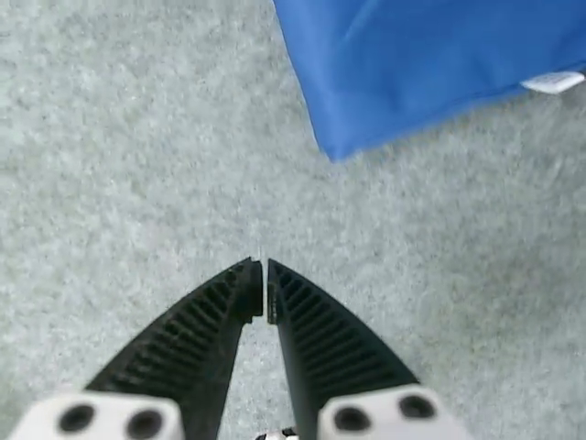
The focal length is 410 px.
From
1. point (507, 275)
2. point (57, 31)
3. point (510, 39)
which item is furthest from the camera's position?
point (507, 275)

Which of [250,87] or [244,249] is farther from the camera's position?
[244,249]

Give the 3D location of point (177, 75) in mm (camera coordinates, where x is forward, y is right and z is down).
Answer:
(203, -54, -68)

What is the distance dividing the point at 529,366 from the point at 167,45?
27.1 centimetres

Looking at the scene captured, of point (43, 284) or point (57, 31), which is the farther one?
point (43, 284)

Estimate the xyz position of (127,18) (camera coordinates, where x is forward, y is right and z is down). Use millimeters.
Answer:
(195, -75, -92)

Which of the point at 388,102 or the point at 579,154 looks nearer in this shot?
the point at 388,102

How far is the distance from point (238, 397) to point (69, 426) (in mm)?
220

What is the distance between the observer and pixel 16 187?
231mm

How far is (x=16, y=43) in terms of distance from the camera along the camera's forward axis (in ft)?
0.664

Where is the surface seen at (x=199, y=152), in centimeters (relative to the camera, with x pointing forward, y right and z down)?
(21.6, -4.6, -3.3)

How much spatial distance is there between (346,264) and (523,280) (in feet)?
0.318

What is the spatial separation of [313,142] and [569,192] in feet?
0.432

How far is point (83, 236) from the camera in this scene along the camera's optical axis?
0.239 m

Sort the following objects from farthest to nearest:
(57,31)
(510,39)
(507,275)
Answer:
1. (507,275)
2. (57,31)
3. (510,39)

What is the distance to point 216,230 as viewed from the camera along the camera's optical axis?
0.761 feet

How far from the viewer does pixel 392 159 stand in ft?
0.689

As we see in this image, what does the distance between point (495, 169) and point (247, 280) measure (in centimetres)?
14.8

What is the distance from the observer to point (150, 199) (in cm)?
22.8

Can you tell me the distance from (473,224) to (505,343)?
81 millimetres

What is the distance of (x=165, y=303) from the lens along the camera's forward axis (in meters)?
0.252

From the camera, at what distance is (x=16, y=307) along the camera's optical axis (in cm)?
26.2

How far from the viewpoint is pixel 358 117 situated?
174 millimetres
